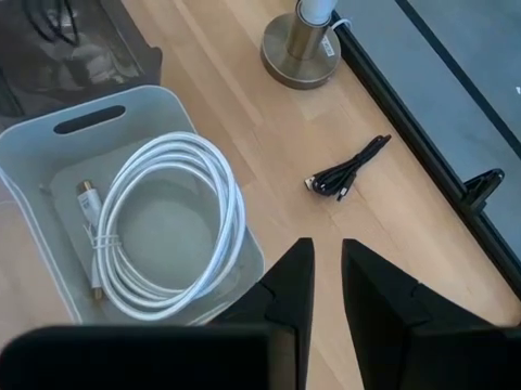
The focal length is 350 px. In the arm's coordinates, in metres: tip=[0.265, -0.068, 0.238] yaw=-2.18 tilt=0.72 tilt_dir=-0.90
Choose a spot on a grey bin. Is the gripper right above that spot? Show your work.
Grey bin: pixel (46, 160)
Where the gripper would land: (242, 294)
Error right in the image: about -0.176 m
Error up in the image: about 0.104 m
Image right, in the arm's axes = (cos(yaw), sin(yaw)) = (cos(-2.18), sin(-2.18)) = (-0.572, -0.820)
Image up, in the arm's axes = (-sin(yaw), cos(yaw)) = (0.820, -0.572)
Move = error right * image right + error up * image up = -0.176 * (-0.572, -0.820) + 0.104 * (0.820, -0.572) = (0.186, 0.085) m
Target = tip + move = (0.265, -0.068) + (0.186, 0.085) = (0.451, 0.017) m
Distance to move = sqrt(0.186^2 + 0.085^2) = 0.205 m
Lined up (within 0.02 m)? 0.205 >= 0.02, so no
